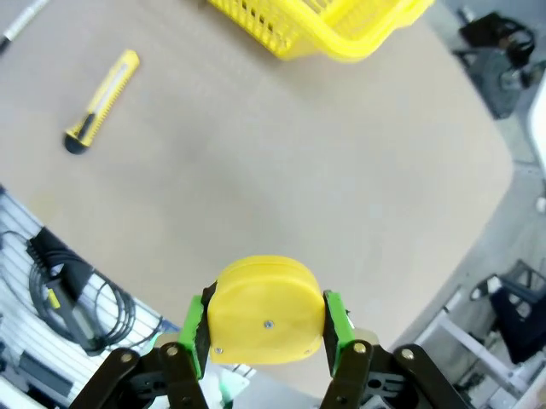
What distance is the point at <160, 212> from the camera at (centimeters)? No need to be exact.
32 centimeters
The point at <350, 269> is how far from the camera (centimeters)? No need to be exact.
42 centimeters
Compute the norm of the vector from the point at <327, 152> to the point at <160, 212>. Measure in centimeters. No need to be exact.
21 centimeters
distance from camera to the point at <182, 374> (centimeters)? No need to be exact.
9 centimeters
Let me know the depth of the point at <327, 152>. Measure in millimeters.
373 millimeters
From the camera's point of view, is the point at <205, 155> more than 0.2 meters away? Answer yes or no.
yes
